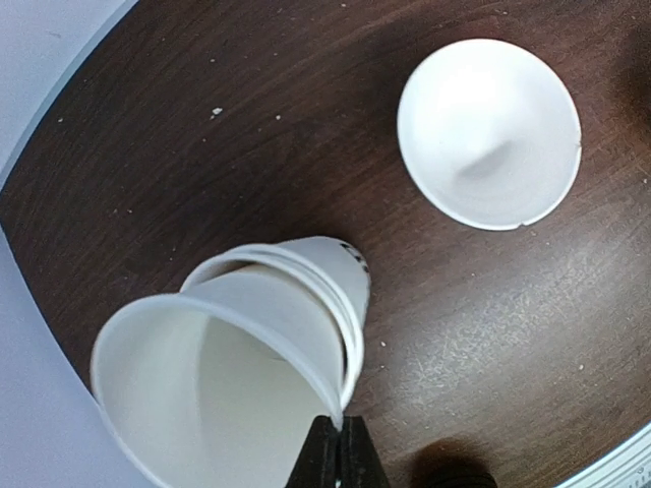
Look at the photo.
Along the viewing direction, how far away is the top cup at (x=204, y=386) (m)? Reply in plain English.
The top cup at (x=204, y=386) has a depth from the camera of 0.143 metres.
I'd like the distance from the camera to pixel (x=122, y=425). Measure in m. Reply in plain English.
The z-distance from the camera to pixel (x=122, y=425) is 0.099 metres.
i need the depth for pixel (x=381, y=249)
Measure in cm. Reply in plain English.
Pixel (x=381, y=249) is at a depth of 26.0 centimetres.
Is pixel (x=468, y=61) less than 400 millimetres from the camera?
yes
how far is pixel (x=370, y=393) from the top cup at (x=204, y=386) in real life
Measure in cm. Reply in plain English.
As the crow flies, the top cup at (x=204, y=386) to pixel (x=370, y=393) is 17.8 centimetres.
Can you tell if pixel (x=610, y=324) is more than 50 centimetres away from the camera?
no
